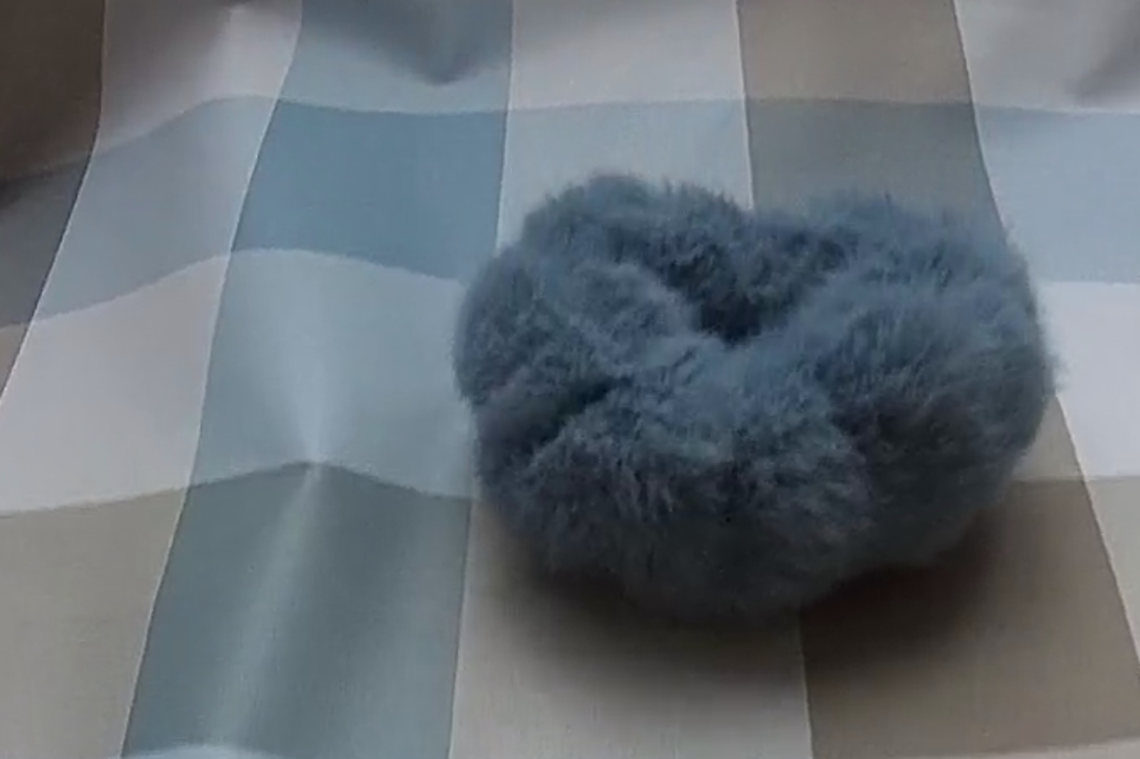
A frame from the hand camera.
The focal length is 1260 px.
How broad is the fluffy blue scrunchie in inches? approximately 4.0 in
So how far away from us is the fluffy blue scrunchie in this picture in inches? approximately 8.1 in
